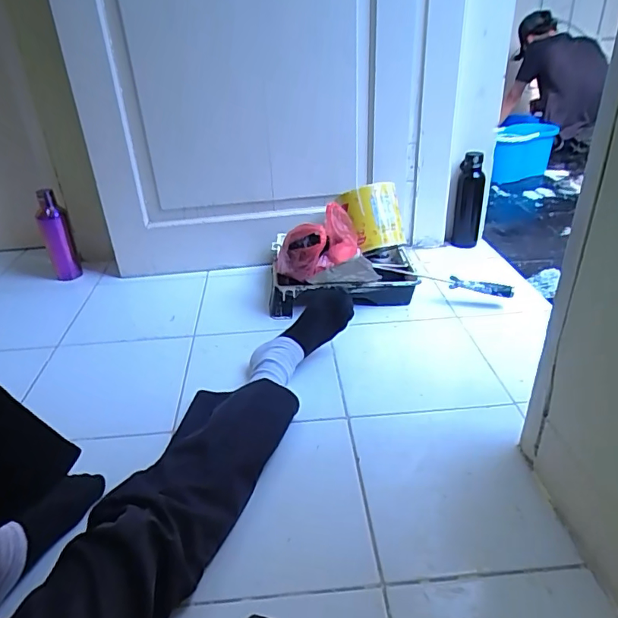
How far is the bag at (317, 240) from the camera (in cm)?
110.5
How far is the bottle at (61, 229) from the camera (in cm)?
133.0
